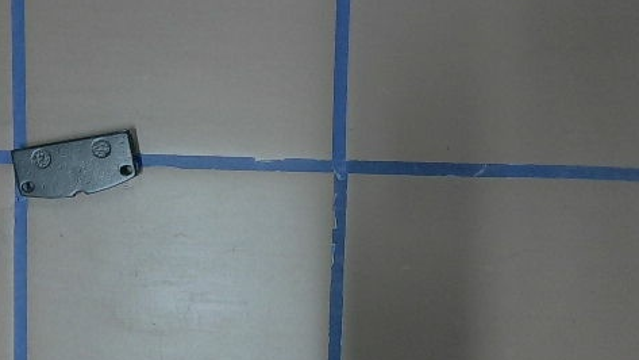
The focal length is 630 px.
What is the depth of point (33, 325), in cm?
48.0
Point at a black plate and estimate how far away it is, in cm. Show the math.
Location: (77, 169)
Edge pixels: (15, 177), (141, 156)
Span in the image = √((141 − 15)² + (177 − 156)²) = 128 px
True span ≈ 9.2 cm
Depth = focal length × true span ÷ span in the image = 630 × 9.2 ÷ 128 = 45.3 cm
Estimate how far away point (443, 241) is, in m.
0.466
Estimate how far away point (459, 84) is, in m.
0.457
